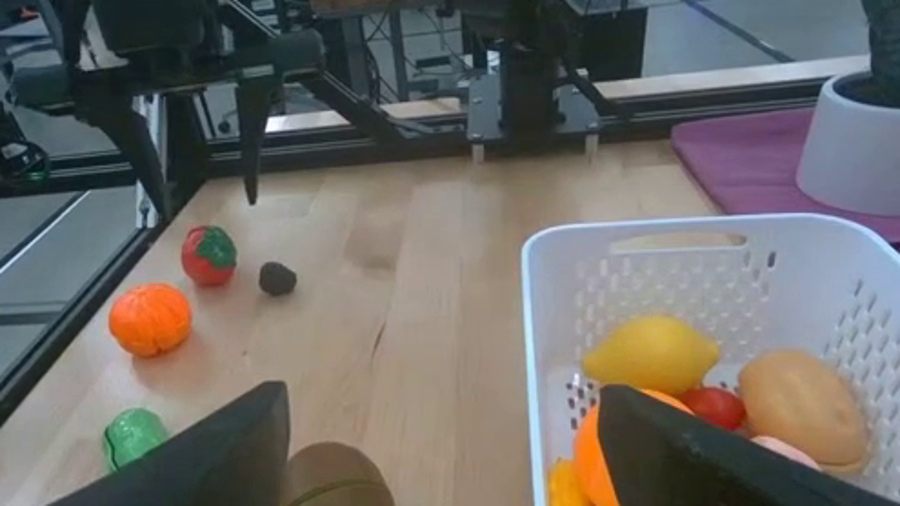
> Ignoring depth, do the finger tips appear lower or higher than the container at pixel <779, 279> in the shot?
lower
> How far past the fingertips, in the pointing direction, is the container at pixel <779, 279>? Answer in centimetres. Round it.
18 cm
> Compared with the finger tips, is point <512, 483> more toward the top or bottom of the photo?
bottom
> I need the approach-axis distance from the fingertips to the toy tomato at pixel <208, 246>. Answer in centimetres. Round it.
33 cm
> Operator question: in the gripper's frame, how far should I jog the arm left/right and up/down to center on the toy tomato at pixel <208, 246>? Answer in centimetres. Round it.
15 cm left, then 5 cm down
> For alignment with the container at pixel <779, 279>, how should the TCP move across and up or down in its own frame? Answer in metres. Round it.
0.18 m right, then 0.03 m down
